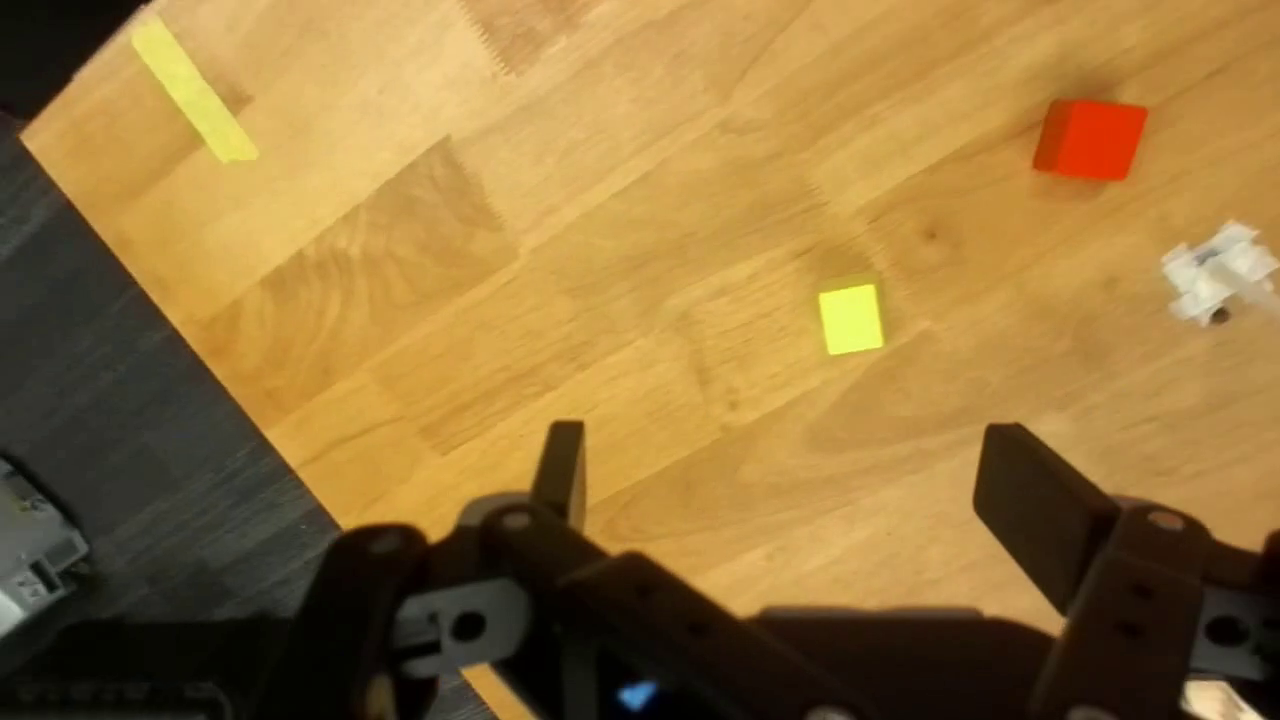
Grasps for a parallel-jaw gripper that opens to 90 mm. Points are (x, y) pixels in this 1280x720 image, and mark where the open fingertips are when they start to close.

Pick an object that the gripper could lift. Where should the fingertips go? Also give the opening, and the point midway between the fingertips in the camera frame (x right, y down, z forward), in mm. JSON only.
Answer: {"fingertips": [[1065, 61], [1109, 203]], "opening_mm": 72, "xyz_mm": [212, -110, 351]}

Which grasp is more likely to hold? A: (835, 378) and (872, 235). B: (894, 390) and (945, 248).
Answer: A

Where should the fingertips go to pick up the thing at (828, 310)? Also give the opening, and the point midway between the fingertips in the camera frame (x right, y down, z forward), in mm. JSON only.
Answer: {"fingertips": [[800, 318], [896, 297]], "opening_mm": 51, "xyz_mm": [110, -30, 395]}

